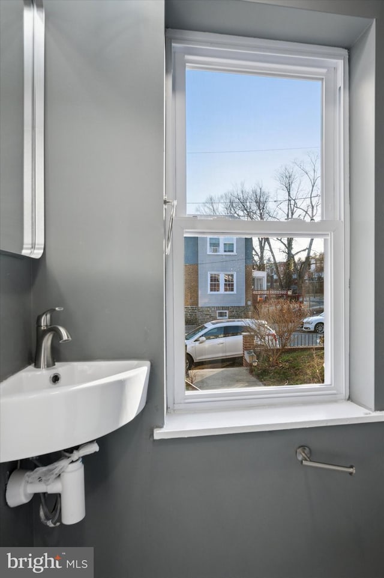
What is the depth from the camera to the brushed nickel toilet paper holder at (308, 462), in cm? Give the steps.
Edge pixels: (296, 450), (354, 474)
Physical span across the line of sight ≈ 21.0 cm
Span in the image = √((354 − 296)² + (474 − 450)²) = 63 px
Focal length ≈ 340 px
Distance = focal length × physical span / span in the image = 340 × 21.0 / 63 = 113.3 cm
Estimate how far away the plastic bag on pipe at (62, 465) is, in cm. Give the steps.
Edge pixels: (27, 483), (98, 445)
Physical span across the line of sight ≈ 21.6 cm
Span in the image = √((98 − 27)² + (483 − 445)²) = 81 px
Distance = focal length × physical span / span in the image = 340 × 21.6 / 81 = 90.7 cm
